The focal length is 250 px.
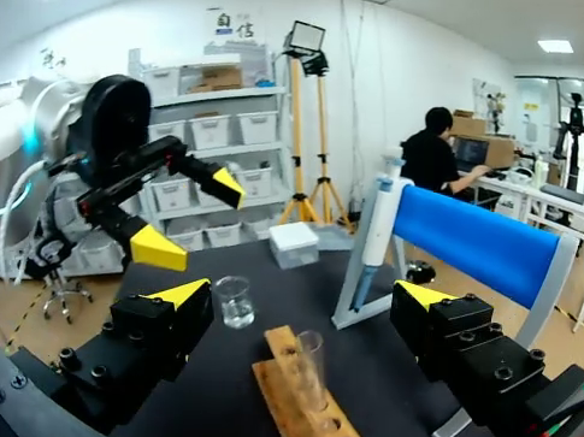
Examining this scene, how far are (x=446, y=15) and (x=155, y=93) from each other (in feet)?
11.578

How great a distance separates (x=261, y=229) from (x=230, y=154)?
0.709 meters

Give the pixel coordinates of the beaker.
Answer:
[232, 301]

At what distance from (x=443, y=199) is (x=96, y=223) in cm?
33.4

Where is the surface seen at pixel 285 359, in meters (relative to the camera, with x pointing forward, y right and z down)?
(0.281, -0.009, 0.175)

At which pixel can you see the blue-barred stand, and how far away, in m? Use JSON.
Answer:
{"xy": [473, 244], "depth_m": 0.206}

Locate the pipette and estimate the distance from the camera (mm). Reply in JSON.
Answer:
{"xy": [373, 240], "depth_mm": 319}

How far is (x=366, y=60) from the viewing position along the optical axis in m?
2.325

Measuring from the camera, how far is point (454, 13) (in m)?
1.949

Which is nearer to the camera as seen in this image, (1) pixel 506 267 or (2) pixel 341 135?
(1) pixel 506 267

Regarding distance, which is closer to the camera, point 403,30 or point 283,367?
point 283,367

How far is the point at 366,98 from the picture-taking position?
246.8 cm

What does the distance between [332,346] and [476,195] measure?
119.71 inches

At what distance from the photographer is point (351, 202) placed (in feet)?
9.212

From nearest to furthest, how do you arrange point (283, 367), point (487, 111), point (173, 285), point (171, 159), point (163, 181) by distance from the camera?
point (171, 159), point (283, 367), point (173, 285), point (163, 181), point (487, 111)

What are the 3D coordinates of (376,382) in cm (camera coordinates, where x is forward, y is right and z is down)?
(30.5, 12.0, 24.7)

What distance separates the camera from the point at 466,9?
5.661ft

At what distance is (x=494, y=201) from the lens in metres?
2.578

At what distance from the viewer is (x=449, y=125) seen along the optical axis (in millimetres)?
1377

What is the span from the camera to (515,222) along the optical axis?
165 mm
